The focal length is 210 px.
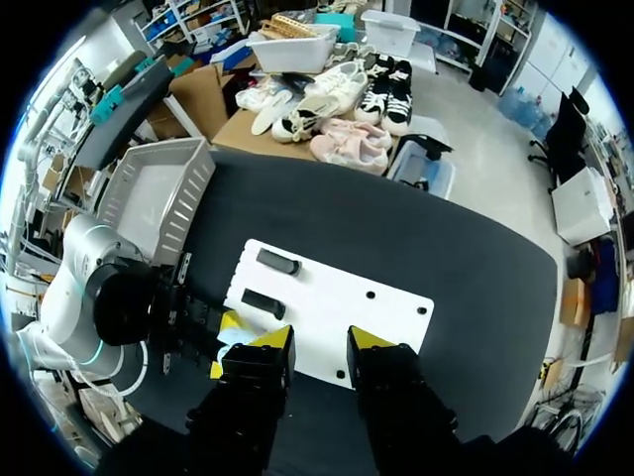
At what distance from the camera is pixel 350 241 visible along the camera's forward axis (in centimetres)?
30.7

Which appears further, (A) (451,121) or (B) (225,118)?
(A) (451,121)

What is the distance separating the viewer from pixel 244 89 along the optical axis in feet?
3.936

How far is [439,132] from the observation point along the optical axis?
46.75 inches

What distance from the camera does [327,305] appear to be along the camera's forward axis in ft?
0.919

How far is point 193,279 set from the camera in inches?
12.35

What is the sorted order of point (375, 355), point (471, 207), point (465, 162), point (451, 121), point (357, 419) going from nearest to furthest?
point (375, 355) < point (357, 419) < point (471, 207) < point (465, 162) < point (451, 121)

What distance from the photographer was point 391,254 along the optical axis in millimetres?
297

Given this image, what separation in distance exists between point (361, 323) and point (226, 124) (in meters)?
0.903

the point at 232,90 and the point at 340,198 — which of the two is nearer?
the point at 340,198

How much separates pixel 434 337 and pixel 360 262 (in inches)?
6.52

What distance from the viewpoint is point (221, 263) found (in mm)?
316

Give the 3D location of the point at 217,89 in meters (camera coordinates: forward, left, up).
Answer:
(0.915, 0.660, 1.010)

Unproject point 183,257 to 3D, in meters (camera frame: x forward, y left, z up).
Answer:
(0.167, 0.130, -0.008)

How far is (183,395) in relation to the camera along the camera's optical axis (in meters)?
0.262

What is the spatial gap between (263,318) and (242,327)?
0.460 feet

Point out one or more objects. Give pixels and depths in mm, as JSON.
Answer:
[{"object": "case", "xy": [235, 335], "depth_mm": 138}, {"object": "board", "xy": [336, 308], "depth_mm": 278}]

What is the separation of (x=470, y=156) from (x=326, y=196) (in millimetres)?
1526
